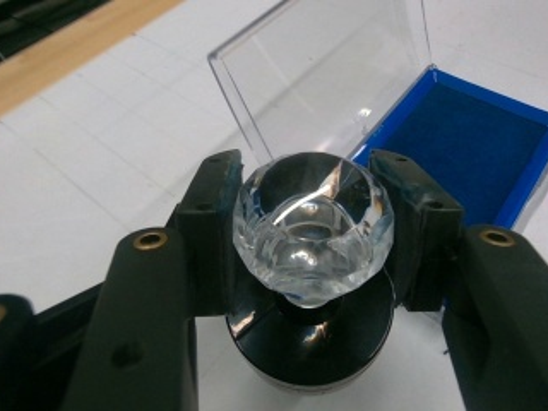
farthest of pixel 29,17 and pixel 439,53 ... pixel 29,17
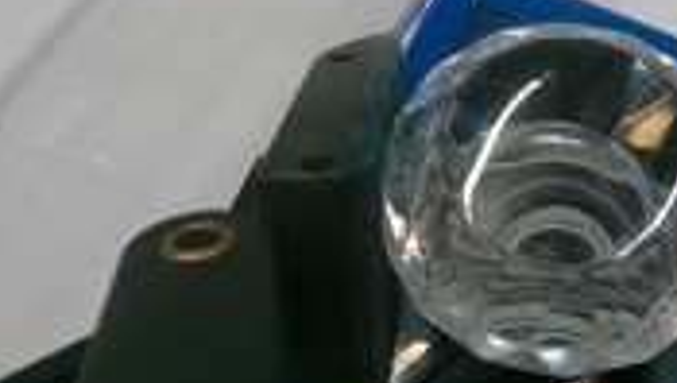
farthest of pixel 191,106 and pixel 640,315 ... pixel 191,106
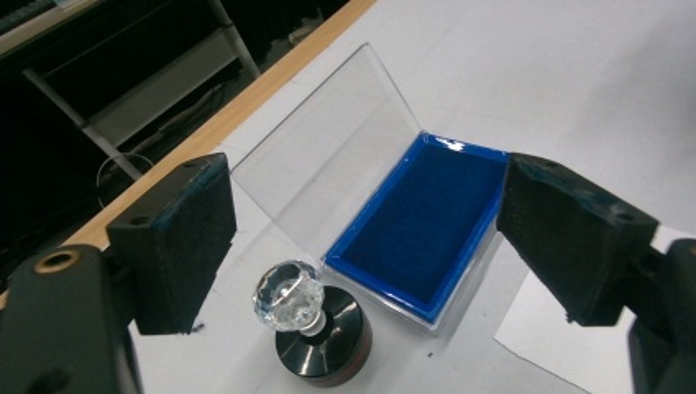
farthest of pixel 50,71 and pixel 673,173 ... pixel 50,71
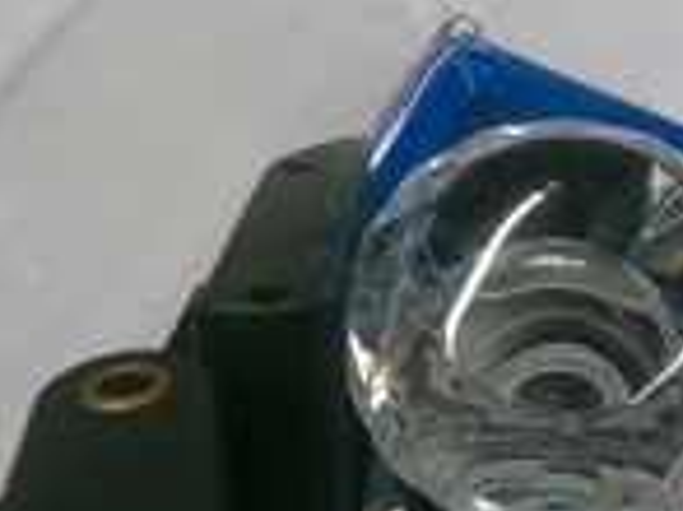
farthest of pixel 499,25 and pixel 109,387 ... pixel 499,25
